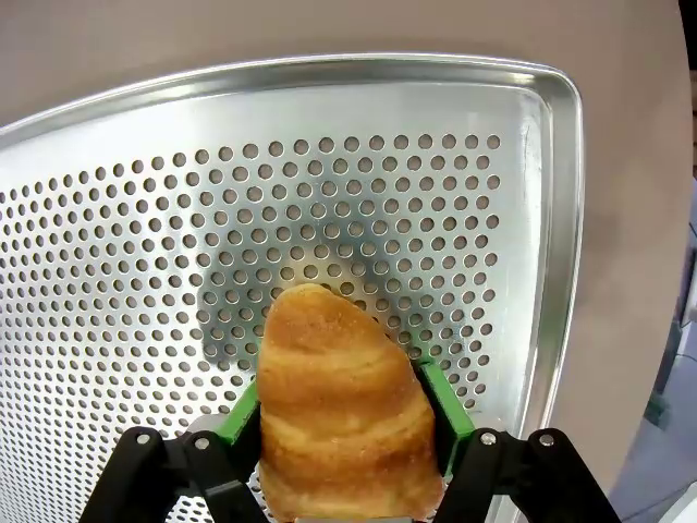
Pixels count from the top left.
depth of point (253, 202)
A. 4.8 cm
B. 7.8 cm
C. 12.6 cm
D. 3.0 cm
C. 12.6 cm
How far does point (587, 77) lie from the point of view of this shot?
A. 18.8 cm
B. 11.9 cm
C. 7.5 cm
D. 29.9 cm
B. 11.9 cm
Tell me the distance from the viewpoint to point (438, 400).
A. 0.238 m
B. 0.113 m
B. 0.113 m
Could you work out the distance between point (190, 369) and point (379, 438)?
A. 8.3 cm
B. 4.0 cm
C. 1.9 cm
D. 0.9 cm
A. 8.3 cm
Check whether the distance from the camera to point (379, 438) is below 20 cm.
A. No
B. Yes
B. Yes
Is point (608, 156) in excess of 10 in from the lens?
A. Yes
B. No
B. No
